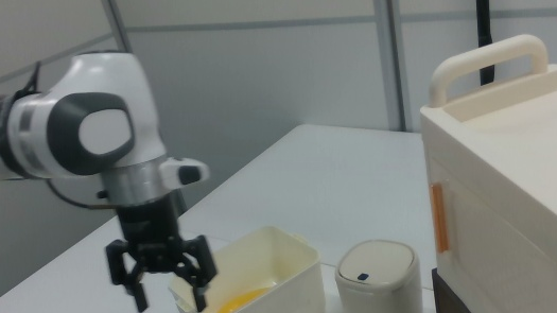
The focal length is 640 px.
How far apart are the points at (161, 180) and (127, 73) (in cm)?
13.3
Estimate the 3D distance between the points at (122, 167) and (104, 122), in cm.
7.9
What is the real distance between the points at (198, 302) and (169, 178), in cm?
17.2
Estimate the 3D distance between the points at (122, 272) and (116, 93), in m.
0.269
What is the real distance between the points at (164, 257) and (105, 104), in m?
0.217
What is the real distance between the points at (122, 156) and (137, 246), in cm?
13.9
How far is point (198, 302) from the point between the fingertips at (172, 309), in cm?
5.3
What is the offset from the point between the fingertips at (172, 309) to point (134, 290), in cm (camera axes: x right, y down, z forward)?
-5.2, -2.7, -0.4
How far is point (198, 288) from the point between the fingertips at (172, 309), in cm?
6.5
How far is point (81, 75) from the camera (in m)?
0.717
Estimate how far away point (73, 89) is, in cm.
70.0
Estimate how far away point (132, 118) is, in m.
0.754
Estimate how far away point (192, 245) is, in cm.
82.1
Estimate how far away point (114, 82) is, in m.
0.734
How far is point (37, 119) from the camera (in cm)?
67.9
